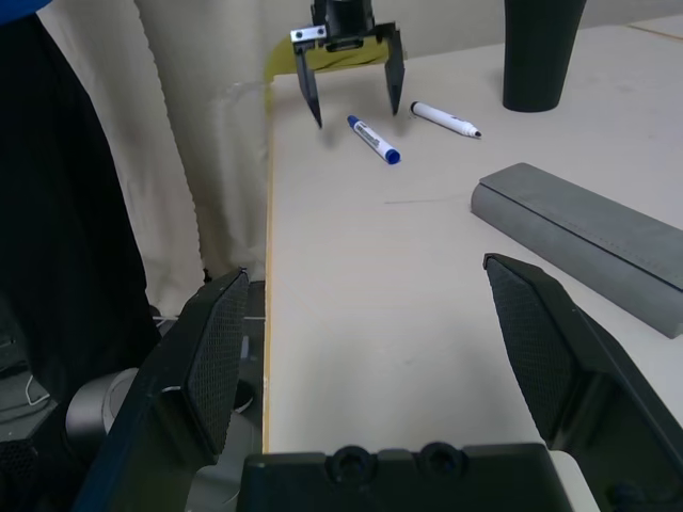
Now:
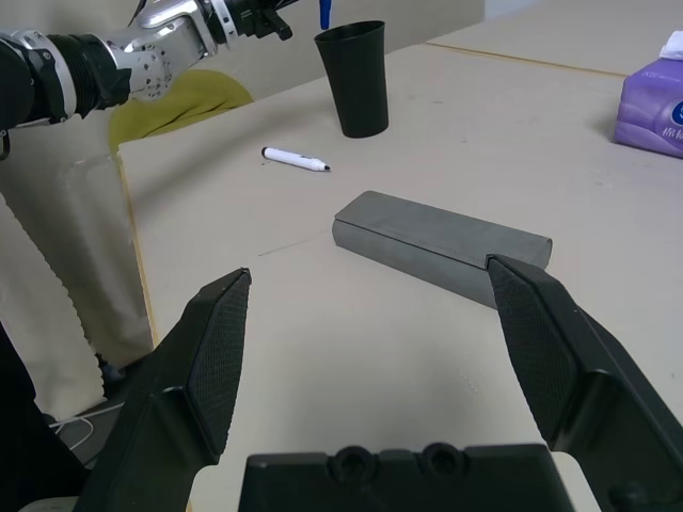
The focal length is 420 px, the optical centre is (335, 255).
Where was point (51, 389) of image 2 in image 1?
[162, 287]
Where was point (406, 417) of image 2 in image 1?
[511, 406]
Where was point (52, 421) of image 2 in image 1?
[157, 314]
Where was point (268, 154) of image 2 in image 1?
[417, 109]
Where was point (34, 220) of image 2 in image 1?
[185, 134]
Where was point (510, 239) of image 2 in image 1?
out of view
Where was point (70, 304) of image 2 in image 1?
[194, 218]
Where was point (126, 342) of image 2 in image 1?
[231, 266]
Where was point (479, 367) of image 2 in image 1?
hidden
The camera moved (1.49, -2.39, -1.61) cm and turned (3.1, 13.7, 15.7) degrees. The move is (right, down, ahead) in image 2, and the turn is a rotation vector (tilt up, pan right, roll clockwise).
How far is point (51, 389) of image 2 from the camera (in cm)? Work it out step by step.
Same point in image 1: (162, 287)
Lens distortion: small
With the camera's turn undone = (162, 287) rotated by (-3.1, -13.7, -15.7) degrees = (50, 384)
Parallax in y = 384 - 389 = -5 px, too small to triangulate
Depth by eye ≈ 115.3 cm
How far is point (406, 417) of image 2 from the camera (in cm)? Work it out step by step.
Same point in image 1: (511, 406)
Lens distortion: small
With the camera's turn undone = (511, 406) rotated by (-3.1, -13.7, -15.7) degrees = (439, 382)
Parallax in y = 382 - 417 = -35 px
Pixels from centre = 382 - 255 = 127 px
Depth = (focal length · move down - pixels from centre · move ahead) / parallax = (420 · (-2.39) - 127 · (-1.61)) / (-35) = (-1003.8 - (-204.47)) / (-35) = -799.33 / (-35) = 22.8 cm
